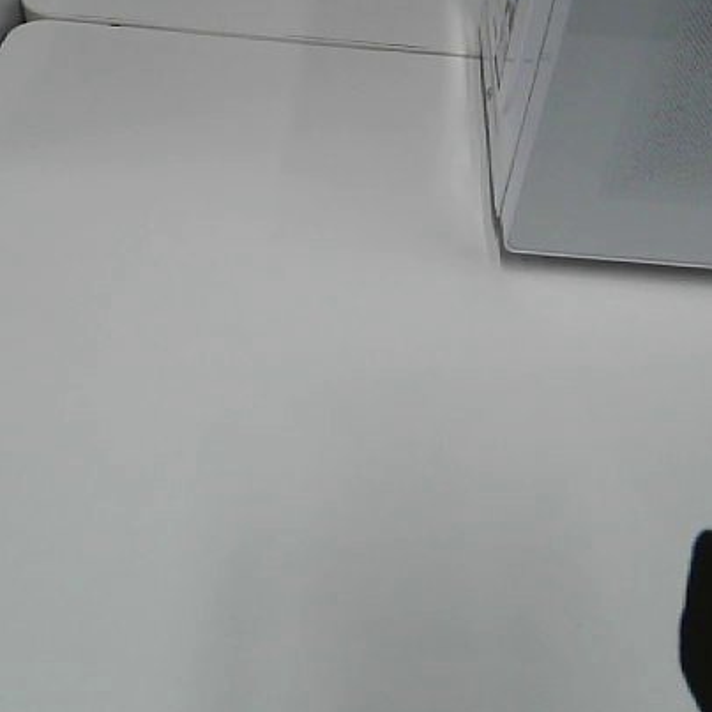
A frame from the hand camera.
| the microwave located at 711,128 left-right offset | right 7.7 inches |
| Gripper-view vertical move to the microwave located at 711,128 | up |
